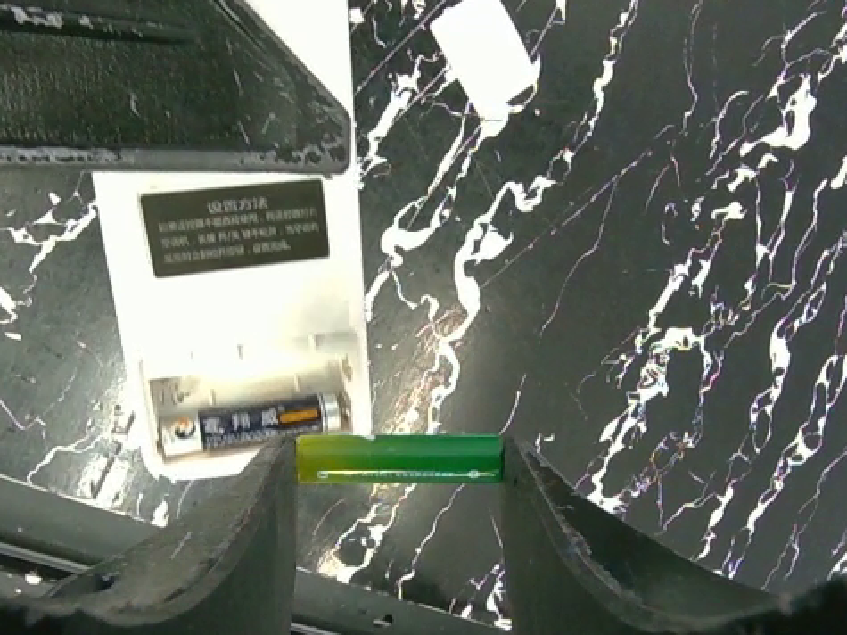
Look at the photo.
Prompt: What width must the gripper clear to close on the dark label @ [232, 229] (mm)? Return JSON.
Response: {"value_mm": 17}

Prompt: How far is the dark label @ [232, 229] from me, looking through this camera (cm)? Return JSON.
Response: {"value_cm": 14.4}

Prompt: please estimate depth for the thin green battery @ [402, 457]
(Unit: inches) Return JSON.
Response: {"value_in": 5.7}

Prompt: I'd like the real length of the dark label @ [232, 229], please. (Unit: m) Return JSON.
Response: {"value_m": 0.037}

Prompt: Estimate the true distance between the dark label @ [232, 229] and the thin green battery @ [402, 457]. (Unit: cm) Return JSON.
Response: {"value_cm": 5.9}

